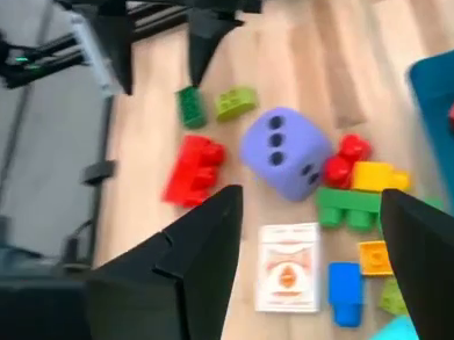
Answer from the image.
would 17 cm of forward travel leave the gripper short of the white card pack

yes

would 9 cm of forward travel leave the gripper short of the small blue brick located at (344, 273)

yes

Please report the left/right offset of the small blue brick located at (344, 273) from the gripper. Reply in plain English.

The sideways correction needed to align the end effector with the small blue brick located at (344, 273) is 5.6 cm right.

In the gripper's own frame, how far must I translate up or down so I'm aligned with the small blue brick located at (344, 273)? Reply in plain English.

The up/down move of the end effector in its own frame that lines it up with the small blue brick located at (344, 273) is 20.0 cm down.

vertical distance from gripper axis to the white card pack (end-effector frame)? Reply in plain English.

In the eye-in-hand camera, the up/down gap between the gripper's aim and the white card pack is 23.3 cm down.

